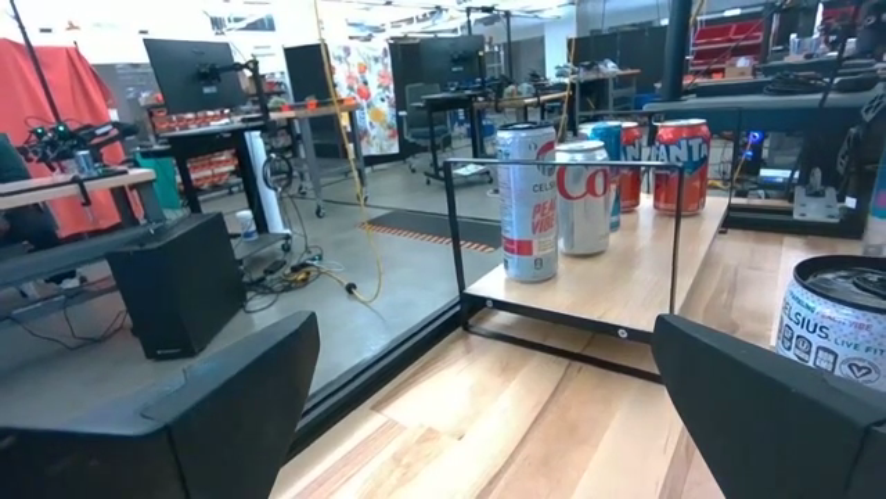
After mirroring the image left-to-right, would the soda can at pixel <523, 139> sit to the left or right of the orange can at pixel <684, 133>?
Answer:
right
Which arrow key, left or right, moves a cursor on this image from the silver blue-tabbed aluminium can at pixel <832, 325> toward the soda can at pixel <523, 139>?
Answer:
left
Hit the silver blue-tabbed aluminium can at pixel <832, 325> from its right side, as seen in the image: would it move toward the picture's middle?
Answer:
yes
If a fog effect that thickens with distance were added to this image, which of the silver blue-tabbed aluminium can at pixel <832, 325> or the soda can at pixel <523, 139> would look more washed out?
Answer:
the soda can
